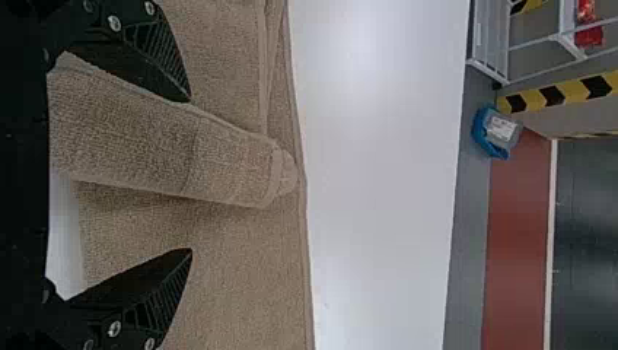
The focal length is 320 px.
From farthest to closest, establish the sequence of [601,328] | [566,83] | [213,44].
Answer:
1. [601,328]
2. [566,83]
3. [213,44]

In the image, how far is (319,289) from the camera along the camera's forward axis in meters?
0.307

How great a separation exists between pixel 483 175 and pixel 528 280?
2.949ft

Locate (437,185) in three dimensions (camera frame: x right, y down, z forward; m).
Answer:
(0.160, 0.016, 0.407)

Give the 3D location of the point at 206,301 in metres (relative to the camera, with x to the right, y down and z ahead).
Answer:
(-0.082, 0.098, 0.241)

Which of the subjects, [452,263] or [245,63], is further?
[452,263]

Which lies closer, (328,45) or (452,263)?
(328,45)

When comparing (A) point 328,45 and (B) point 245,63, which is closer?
(B) point 245,63

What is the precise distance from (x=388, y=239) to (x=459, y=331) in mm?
1770

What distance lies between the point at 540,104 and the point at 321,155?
2.080 metres

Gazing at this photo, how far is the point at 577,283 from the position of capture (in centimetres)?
262.2

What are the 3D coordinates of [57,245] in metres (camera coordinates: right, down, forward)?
(-0.165, 0.046, 0.201)

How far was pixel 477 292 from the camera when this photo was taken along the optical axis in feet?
6.081

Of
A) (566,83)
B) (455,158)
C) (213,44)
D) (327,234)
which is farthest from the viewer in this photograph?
(566,83)

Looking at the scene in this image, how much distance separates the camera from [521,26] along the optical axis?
1.986m

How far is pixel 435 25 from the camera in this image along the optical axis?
41.4 cm

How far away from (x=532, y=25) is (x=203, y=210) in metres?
2.409

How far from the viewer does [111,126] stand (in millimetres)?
176

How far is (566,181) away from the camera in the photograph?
2.588 m

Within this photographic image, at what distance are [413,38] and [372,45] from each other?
72mm

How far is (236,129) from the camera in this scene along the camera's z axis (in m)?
0.226

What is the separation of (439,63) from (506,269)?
82.46 inches

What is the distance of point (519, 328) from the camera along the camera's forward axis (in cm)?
209.3
